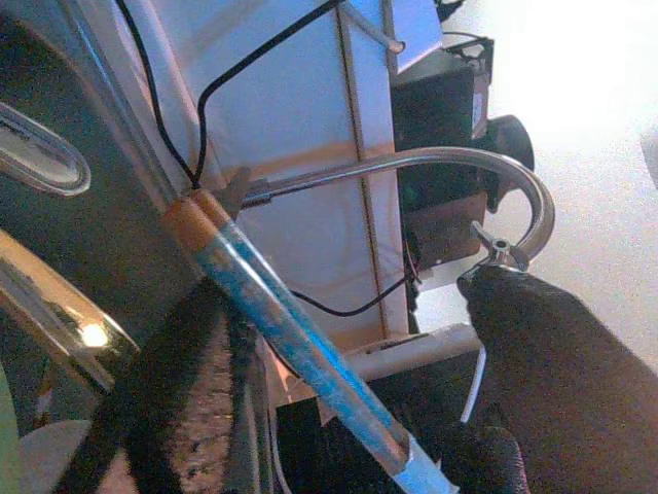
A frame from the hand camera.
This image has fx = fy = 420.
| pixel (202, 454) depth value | 65 millimetres. |
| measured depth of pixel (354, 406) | 106 millimetres. |
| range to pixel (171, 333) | 70 millimetres. |
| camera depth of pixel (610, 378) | 62 millimetres. |
